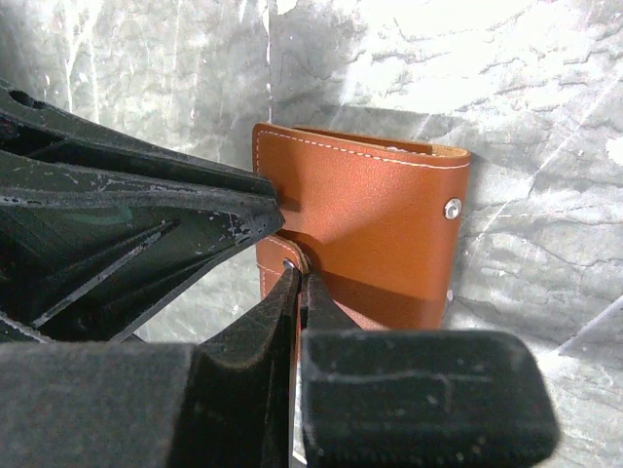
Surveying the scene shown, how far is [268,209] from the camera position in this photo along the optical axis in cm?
13.0

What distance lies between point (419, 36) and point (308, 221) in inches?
2.75

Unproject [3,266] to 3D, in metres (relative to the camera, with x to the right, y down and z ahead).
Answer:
(-0.086, 0.010, 0.104)

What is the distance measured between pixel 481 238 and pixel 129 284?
0.383 ft

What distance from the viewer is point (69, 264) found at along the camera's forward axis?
0.372ft

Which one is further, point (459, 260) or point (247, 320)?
point (459, 260)

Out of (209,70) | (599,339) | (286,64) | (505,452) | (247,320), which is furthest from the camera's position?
(209,70)

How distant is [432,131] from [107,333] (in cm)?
12.4

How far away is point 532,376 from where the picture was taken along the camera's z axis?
0.107 feet

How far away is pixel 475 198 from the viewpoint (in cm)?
12.0

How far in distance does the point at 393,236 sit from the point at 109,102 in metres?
0.189

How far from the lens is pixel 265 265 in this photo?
0.162m

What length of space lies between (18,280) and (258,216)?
0.071 metres

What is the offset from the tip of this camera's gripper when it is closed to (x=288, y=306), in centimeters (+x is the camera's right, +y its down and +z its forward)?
(-0.5, 0.4, -4.4)

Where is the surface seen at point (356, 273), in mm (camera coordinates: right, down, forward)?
(14, 15, 137)

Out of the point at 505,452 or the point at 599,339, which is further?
the point at 599,339

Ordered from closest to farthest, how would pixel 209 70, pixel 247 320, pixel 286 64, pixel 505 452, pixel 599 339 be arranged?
pixel 505 452 < pixel 247 320 < pixel 599 339 < pixel 286 64 < pixel 209 70

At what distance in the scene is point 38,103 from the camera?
0.374 feet

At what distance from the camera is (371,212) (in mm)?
123

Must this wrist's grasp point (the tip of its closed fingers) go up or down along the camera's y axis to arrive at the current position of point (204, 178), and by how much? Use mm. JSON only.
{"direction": "up", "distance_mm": 35}

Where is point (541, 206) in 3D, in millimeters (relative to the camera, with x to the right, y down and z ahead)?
(65, -7, 110)

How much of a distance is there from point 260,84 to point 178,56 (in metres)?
0.049

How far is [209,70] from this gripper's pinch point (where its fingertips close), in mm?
98

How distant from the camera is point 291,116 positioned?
0.488 feet

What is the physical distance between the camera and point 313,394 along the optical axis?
3.1 cm

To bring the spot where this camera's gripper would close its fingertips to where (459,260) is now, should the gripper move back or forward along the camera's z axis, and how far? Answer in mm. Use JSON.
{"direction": "back", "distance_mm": 18}

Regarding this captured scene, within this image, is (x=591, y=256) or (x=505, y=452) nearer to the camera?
(x=505, y=452)
